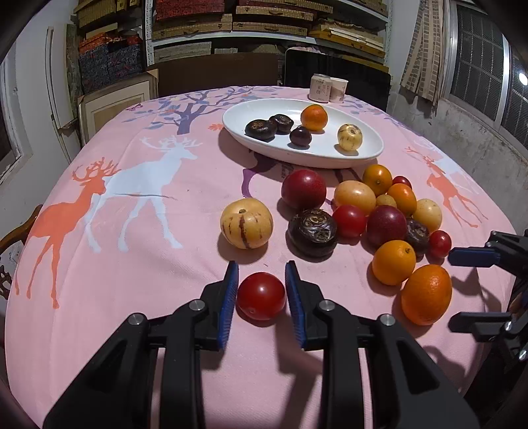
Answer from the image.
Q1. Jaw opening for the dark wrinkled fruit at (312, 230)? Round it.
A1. ~4 centimeters

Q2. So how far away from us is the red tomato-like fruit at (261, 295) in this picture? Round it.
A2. ~11 centimeters

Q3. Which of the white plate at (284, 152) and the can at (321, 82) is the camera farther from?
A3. the can

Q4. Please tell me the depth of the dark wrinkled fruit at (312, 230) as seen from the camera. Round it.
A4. ~15 centimeters

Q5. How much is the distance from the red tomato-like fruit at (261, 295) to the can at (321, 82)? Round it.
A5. ~61 centimeters

